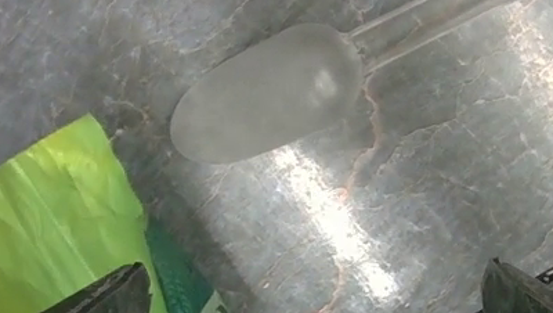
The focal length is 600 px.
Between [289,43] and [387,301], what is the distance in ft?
0.582

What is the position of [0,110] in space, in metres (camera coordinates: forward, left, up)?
(0.366, 0.161, 0.026)

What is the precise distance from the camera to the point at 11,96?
36.4 centimetres

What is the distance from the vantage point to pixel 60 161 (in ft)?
0.753

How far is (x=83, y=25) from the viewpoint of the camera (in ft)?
1.161

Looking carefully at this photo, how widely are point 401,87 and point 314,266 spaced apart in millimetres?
126

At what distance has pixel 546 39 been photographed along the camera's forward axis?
34.8cm

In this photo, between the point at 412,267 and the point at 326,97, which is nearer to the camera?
the point at 326,97

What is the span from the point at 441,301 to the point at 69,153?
262 mm

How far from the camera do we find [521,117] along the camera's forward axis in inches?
14.10

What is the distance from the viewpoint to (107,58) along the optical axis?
1.173 feet

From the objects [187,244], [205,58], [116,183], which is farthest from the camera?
[187,244]

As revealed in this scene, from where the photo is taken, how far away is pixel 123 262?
0.240 m

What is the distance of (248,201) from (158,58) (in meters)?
0.100

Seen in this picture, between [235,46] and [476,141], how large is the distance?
0.156 m

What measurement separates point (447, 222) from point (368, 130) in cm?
7.9

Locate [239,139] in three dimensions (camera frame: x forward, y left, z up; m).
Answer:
(0.366, 0.021, 0.010)

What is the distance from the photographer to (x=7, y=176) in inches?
8.48

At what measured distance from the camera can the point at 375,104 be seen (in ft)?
1.178

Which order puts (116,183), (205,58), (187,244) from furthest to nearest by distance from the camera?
(187,244)
(205,58)
(116,183)

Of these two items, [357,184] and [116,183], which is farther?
[357,184]

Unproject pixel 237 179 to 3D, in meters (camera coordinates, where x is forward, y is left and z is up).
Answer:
(0.372, 0.023, -0.015)
